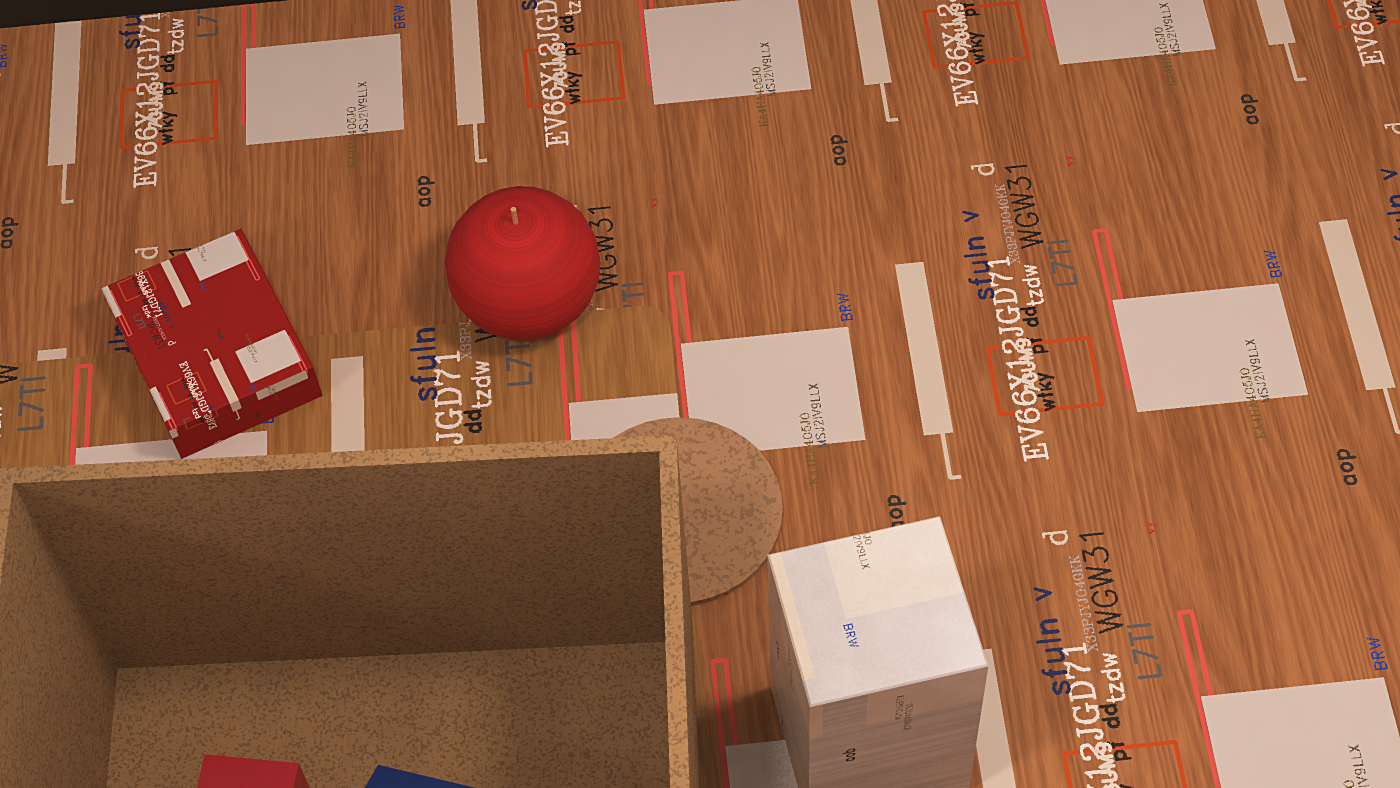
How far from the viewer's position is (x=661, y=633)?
106.0 centimetres

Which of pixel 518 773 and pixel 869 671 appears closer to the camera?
pixel 869 671

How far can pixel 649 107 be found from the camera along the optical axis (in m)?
1.225

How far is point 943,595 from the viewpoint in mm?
939

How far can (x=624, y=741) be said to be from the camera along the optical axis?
1043 mm

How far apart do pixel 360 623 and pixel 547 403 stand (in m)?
0.153

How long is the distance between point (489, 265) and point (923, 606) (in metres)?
0.284

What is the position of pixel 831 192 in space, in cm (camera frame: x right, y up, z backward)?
(6.4, 9.9, -119.4)

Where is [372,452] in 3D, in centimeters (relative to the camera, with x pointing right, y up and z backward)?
(-12.5, -2.2, -92.8)

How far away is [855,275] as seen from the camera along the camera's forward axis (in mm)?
1168

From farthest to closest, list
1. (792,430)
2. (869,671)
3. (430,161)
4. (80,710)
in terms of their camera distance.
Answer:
1. (430,161)
2. (792,430)
3. (80,710)
4. (869,671)

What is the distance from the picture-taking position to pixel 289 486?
0.937m

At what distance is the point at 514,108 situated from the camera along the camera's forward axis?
1228mm

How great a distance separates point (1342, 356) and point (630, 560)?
365 millimetres

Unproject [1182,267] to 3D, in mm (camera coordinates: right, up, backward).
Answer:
(231, 60, -1164)

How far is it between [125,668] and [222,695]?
0.152 ft

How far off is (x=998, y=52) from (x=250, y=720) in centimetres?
50.2

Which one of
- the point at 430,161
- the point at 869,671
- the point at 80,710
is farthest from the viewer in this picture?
the point at 430,161

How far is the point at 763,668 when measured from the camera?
106.3 centimetres

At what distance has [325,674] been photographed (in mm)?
1065

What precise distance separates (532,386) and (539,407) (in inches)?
0.48

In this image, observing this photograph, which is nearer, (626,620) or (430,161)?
(626,620)

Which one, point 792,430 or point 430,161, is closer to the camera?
point 792,430
